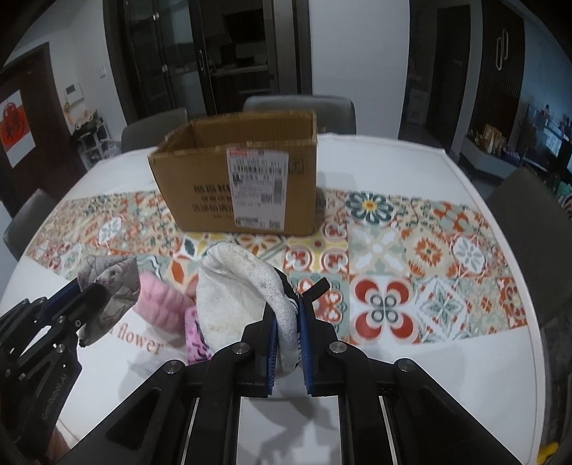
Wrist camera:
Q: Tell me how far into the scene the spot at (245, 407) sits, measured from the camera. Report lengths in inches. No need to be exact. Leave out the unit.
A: 7
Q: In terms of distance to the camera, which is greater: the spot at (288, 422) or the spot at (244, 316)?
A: spot at (288, 422)
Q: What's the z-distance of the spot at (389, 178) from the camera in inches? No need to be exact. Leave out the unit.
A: 17
